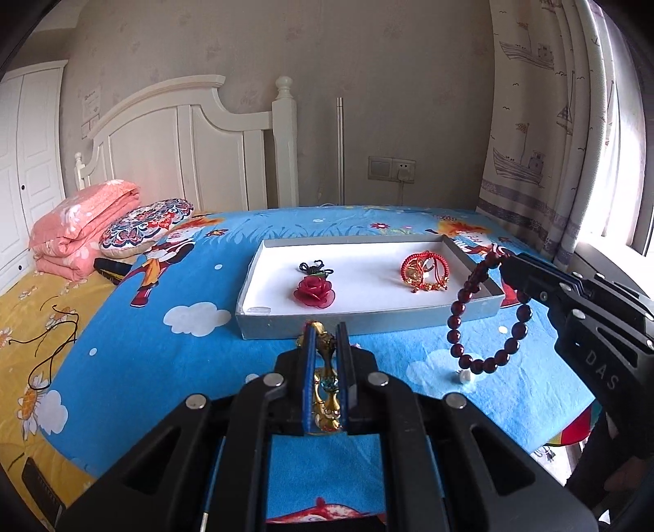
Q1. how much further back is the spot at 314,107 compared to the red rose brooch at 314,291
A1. 51.1 cm

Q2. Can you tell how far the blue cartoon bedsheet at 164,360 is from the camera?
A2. 20.2 cm

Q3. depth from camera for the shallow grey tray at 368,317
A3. 22.6 cm

